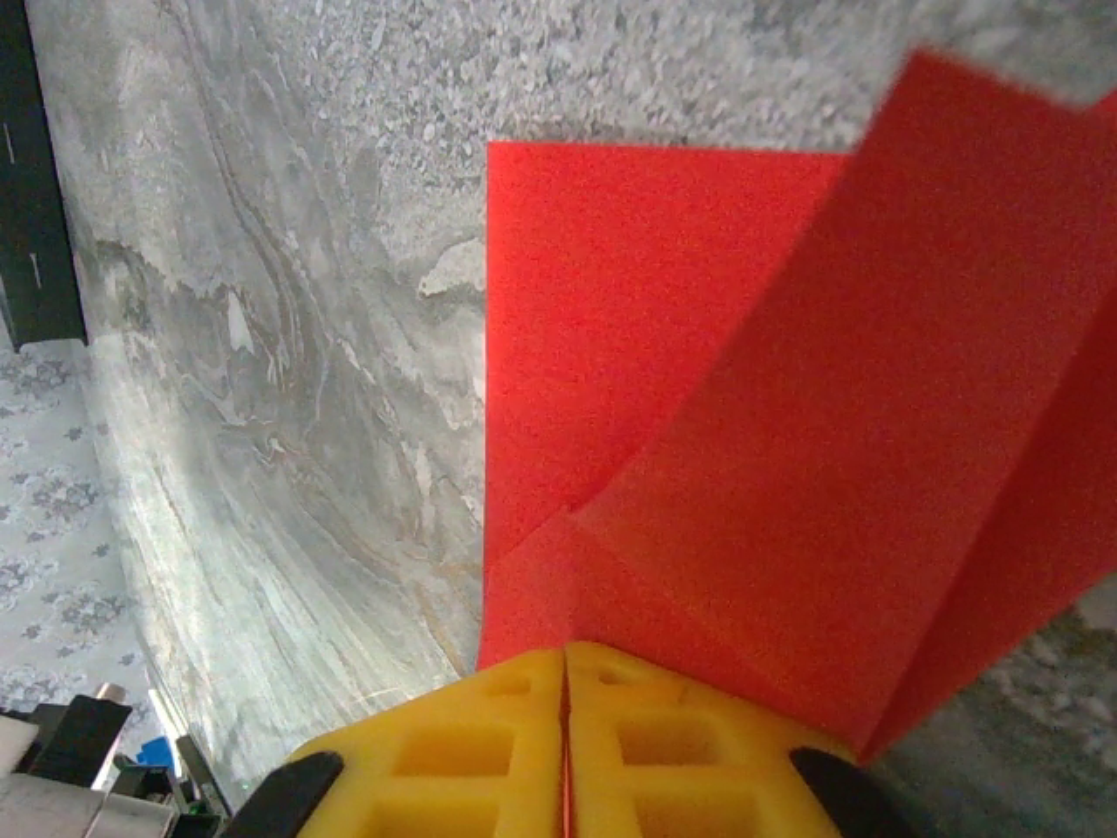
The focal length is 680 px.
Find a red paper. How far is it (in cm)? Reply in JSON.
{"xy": [808, 493], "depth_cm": 6.2}
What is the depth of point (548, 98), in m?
0.080
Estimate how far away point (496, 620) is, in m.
0.107
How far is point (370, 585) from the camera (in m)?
0.157
